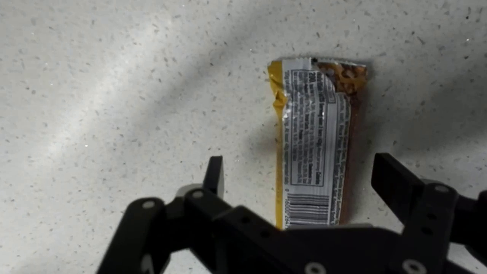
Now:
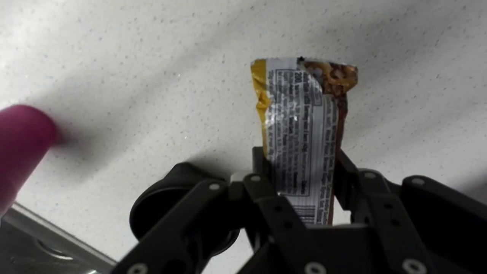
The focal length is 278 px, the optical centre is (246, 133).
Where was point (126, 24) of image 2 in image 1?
[74, 218]
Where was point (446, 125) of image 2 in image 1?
out of view
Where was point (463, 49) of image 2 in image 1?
out of view
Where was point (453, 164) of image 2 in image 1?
out of view
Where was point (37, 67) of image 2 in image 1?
out of view
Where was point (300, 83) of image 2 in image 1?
moved
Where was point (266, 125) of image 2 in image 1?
moved
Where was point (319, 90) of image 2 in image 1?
moved
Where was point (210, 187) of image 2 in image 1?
on the gripper
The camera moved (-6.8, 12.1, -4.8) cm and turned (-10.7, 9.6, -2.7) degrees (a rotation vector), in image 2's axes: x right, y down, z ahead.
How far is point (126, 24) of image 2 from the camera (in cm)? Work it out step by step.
In image 1: (74, 218)
Lens distortion: small
Without the rotation = (74, 218) rotated by (10.7, -9.6, 2.7) degrees = (7, 161)
Disparity in y = 161 - 24 = 137 px
Pixels from centre = 161 - 133 = 28 px
Depth = (focal length * move down - pixels from centre * move ahead) / disparity = (278 * 12.1 - 28 * (-4.8)) / 137 = (3363.8 - (-134.4)) / 137 = 3498.2 / 137 = 25.5 cm
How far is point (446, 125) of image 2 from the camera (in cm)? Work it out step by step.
In image 1: out of view, so can't triangulate
Depth by eye: about 32.4 cm
